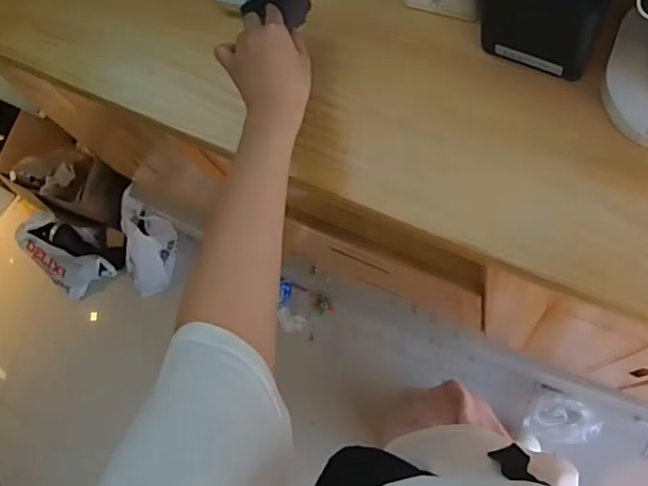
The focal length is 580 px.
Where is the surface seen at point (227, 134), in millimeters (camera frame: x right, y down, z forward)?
(-113, -121, 647)

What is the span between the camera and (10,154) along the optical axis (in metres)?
1.716

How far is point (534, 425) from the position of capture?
1.337 metres

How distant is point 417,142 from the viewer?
0.598m

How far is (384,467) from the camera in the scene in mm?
505

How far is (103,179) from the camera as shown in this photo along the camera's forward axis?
5.435 ft

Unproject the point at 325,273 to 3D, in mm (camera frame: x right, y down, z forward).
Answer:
(3, 69, 1318)

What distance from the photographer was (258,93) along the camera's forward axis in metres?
0.512

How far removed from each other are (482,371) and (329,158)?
0.957 m

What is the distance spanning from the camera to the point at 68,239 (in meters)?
1.783

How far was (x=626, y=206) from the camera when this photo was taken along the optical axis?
0.514 m

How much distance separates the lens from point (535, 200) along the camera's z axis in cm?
54.5

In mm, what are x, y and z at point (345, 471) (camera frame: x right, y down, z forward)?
(12, 223, 539)
